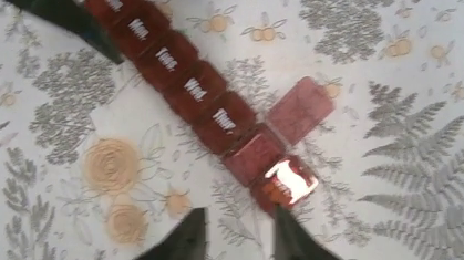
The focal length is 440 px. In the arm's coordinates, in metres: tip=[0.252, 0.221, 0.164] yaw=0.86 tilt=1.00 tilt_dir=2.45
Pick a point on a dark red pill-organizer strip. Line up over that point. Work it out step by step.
Dark red pill-organizer strip: pixel (249, 148)
Spot straight below the gripper: (247, 218)
Gap right in the picture: about 0.002 m
Gap up in the picture: about 0.045 m
Picture right, in the arm's axes = (cos(yaw), sin(yaw)) = (cos(0.86), sin(0.86)) = (0.652, 0.758)
Picture up, in the arm's axes = (-sin(yaw), cos(yaw)) = (-0.758, 0.652)
Move = gap right * picture right + gap up * picture up = 0.002 * (0.652, 0.758) + 0.045 * (-0.758, 0.652) = (-0.033, 0.031) m
Target = tip + move = (0.252, 0.221) + (-0.033, 0.031) = (0.219, 0.252) m
Length of the move = sqrt((-0.033)^2 + 0.031^2) = 0.045 m
Lined up already (within 0.02 m)? 0.045 >= 0.02, so no
